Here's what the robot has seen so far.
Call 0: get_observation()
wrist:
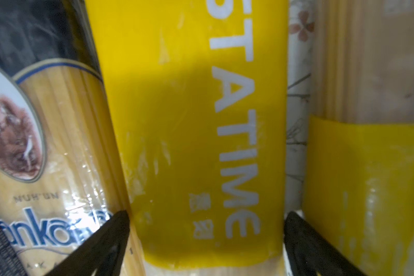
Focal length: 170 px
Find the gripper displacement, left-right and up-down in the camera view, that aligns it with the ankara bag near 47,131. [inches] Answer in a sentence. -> Move 2.9 in to the left and 1.8 in up to align with the ankara bag near 47,131.
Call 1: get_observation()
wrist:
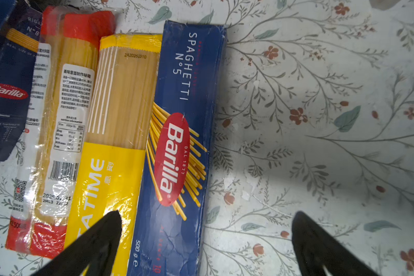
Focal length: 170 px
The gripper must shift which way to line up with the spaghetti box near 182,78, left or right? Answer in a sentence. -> It's left for the spaghetti box near 182,78.
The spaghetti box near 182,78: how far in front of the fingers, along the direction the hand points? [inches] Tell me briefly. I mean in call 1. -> Roughly 4.5 in.
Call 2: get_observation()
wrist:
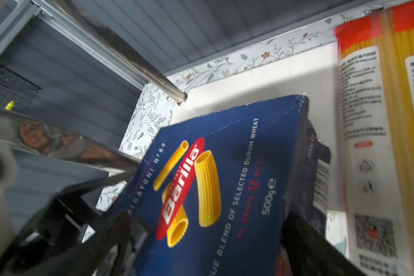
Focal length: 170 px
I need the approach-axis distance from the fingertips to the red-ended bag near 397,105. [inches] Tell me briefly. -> Around 2.9 in forward.
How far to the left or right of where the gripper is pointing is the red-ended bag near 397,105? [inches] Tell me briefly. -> 6.5 in to the right or so.
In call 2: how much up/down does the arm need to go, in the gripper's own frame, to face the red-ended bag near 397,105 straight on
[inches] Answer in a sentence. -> Go 1.3 in up.
